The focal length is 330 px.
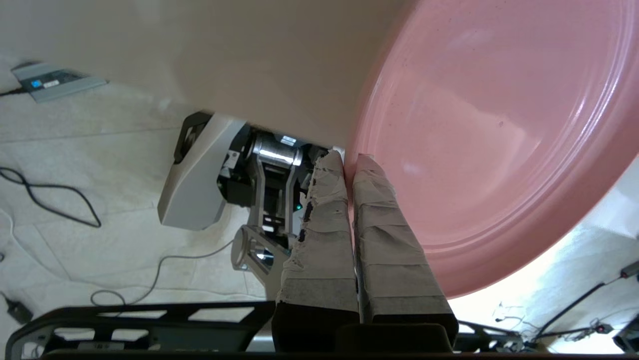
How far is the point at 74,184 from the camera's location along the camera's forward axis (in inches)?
45.49

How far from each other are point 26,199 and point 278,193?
36.18 inches

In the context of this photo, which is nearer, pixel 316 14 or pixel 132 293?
pixel 316 14

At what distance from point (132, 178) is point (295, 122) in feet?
3.890

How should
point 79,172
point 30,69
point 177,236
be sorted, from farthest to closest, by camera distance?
point 177,236 > point 79,172 > point 30,69

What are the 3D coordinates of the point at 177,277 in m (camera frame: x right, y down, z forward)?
(-0.681, 0.437, 1.536)

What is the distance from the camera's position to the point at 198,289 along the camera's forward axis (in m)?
1.614

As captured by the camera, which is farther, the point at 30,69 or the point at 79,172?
the point at 79,172

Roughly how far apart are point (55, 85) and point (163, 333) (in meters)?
0.943

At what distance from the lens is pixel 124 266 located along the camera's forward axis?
4.684 feet

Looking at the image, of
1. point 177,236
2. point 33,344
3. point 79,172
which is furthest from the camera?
point 177,236

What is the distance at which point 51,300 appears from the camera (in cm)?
145.0

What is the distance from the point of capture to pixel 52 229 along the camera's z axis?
1240 millimetres

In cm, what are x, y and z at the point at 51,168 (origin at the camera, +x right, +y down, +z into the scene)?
(-92.9, -5.8, 110.5)

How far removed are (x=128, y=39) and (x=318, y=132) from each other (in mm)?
123

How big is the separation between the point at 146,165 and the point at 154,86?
1.125m

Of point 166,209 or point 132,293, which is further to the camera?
point 132,293

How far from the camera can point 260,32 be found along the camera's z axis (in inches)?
7.25

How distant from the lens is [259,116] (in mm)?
213

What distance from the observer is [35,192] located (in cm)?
114.2

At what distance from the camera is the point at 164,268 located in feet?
4.866

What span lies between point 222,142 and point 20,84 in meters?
0.621

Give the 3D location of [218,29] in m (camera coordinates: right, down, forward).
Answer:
(-0.056, -0.085, 0.178)
